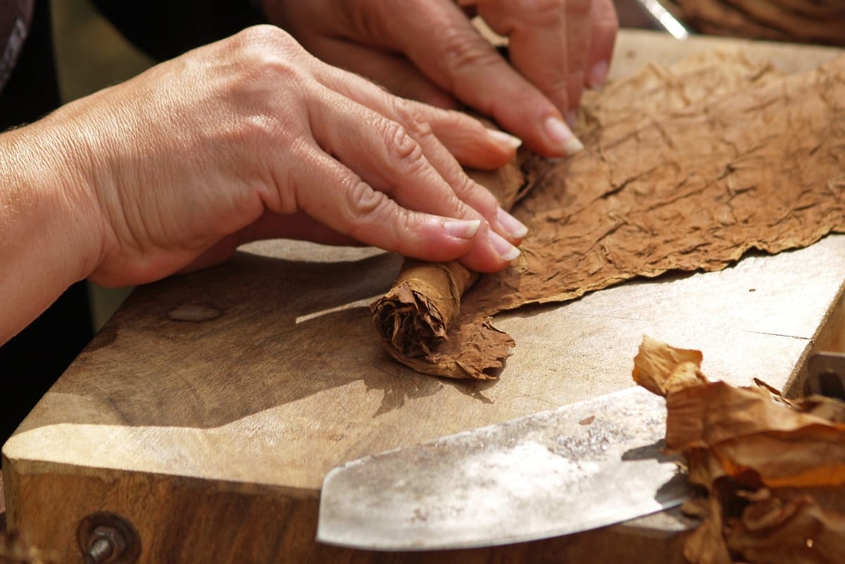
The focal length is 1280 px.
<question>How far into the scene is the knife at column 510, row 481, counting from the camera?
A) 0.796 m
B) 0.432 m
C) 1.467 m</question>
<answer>B) 0.432 m</answer>
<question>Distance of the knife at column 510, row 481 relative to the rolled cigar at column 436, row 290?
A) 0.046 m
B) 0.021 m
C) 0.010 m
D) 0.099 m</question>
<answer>D) 0.099 m</answer>
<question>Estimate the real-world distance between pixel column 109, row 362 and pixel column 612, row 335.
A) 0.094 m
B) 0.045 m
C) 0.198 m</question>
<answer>C) 0.198 m</answer>
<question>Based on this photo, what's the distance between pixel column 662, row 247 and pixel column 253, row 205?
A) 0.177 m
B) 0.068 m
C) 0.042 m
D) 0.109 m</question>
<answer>A) 0.177 m</answer>
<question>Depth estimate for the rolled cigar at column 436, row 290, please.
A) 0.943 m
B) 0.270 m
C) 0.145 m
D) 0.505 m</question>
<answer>D) 0.505 m</answer>
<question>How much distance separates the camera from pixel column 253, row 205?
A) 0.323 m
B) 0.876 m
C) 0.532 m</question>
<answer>C) 0.532 m</answer>
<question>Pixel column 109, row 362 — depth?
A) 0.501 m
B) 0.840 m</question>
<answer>A) 0.501 m</answer>
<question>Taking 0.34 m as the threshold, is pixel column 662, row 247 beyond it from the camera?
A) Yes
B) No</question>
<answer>A) Yes</answer>
